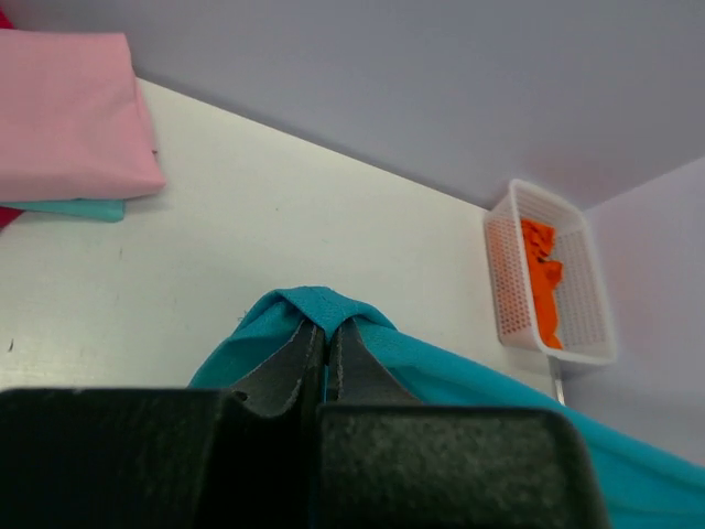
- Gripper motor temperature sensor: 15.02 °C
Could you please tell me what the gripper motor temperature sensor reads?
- The gripper motor temperature sensor reads 15.02 °C.
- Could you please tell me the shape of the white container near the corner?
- It is a rectangular, open-topped basket with rounded corners.
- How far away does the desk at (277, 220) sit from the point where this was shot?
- It's roughly 653mm from the lens.
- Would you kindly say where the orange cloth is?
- Inside the white basket
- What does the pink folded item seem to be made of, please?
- It seems to be made of fabric.
